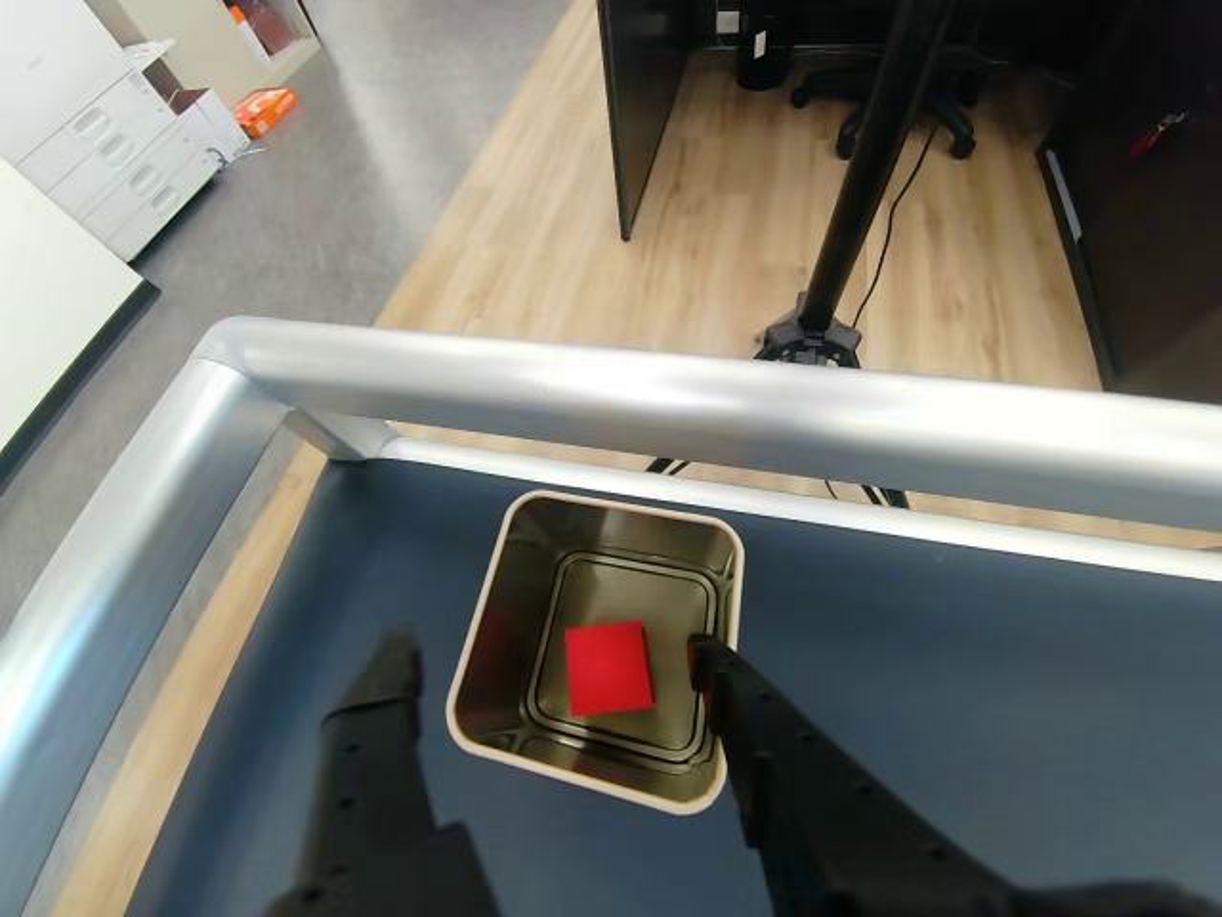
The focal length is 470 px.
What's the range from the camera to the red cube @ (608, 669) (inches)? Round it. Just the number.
7
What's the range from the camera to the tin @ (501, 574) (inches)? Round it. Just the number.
6
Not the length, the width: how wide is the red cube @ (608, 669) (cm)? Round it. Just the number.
3
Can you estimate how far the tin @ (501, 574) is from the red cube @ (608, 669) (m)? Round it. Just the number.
0.06
